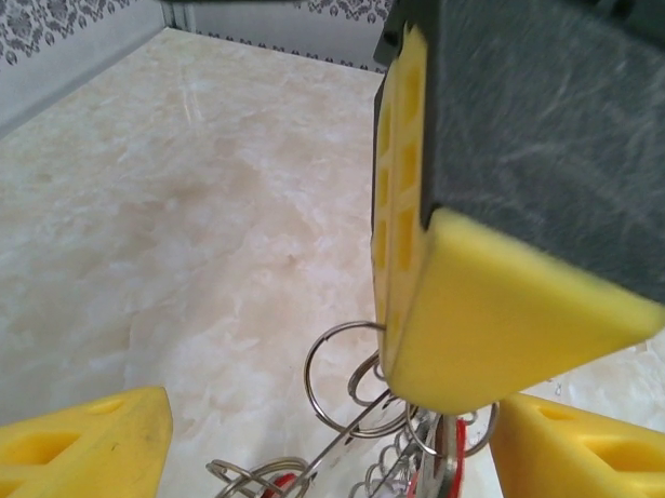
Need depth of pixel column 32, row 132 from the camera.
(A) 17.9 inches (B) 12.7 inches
A

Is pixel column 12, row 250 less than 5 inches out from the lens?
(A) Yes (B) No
B

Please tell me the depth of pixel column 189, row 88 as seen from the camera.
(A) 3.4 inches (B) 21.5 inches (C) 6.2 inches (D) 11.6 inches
B

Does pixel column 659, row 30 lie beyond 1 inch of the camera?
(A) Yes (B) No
A

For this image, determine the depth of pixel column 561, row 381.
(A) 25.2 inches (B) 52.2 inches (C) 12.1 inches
C

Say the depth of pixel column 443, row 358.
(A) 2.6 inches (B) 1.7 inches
A

